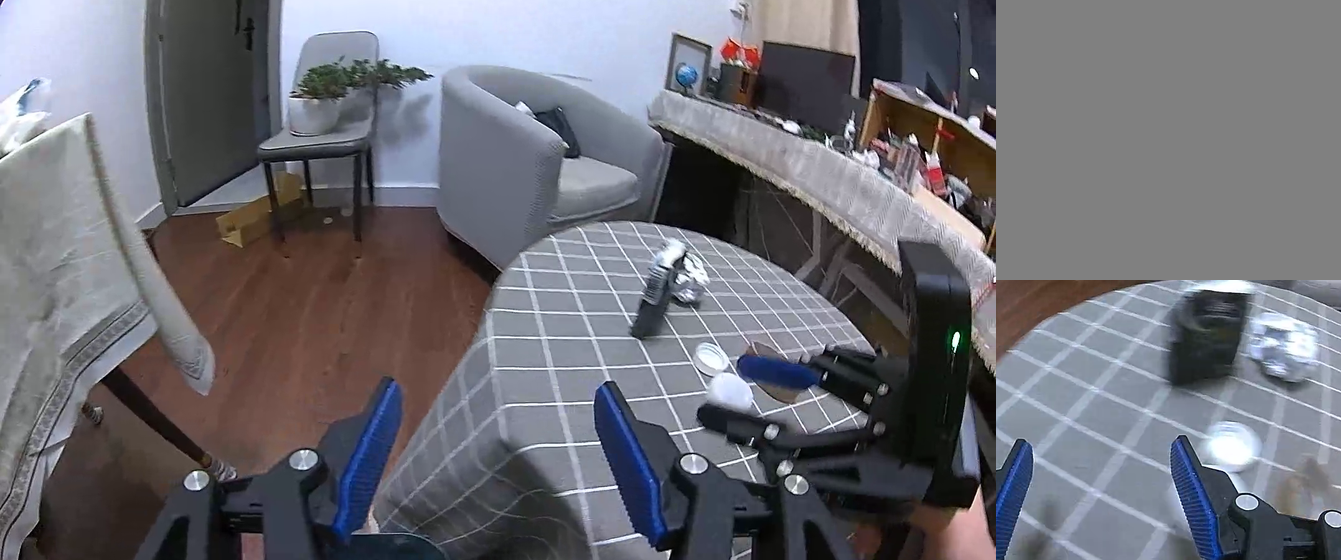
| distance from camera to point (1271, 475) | 18.4 cm. |
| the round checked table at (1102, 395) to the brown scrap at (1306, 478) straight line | 14.6 cm. |
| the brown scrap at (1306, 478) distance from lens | 18.6 cm. |
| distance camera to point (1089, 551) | 14.0 cm. |
